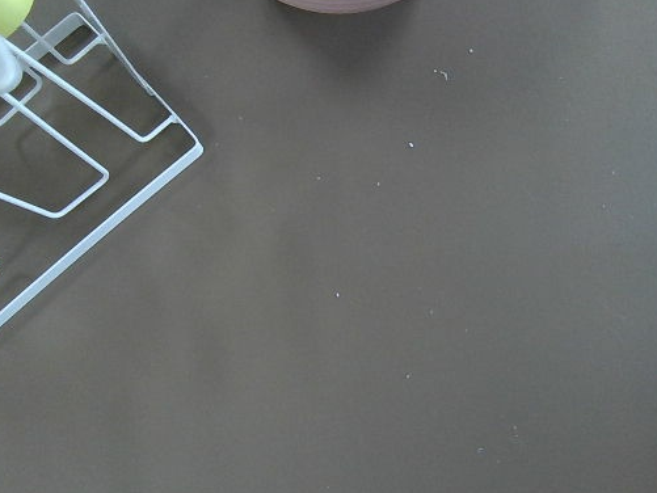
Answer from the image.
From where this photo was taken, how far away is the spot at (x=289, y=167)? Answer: 40.2 cm
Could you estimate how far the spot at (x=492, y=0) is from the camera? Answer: 42.0 cm
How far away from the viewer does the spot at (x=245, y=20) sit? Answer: 42.1 cm
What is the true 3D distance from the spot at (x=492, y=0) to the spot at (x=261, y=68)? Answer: 16.7 cm
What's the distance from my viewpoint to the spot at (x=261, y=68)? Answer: 41.5 cm
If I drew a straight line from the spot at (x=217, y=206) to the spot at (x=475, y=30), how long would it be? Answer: 21.3 cm
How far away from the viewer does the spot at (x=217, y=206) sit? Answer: 39.9 cm
